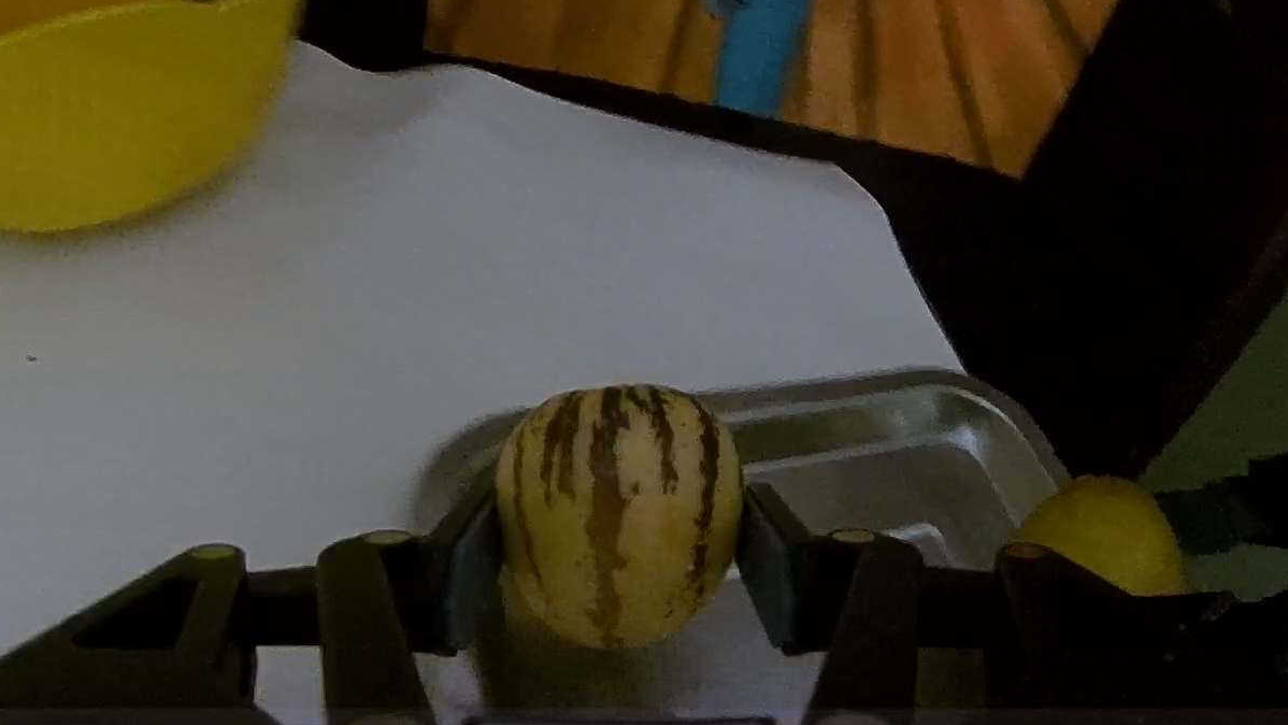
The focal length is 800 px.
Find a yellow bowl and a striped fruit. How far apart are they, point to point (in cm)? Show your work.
Yellow bowl: at (83, 119), depth: about 19.6 cm
Striped fruit: at (620, 488), depth: about 13.0 cm
Gap across the image: about 18.3 cm
Depth gap = 19.6 - 13.0 = 6.6 cm
Total distance = sqrt(gap across the image^2 + depth gap^2) = sqrt(18.3^2 + 6.6^2) = 19.5 cm
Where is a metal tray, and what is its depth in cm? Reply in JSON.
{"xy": [931, 459], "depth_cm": 25.1}
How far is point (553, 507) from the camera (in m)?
0.13
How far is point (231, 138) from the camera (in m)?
0.26
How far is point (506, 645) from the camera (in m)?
0.18
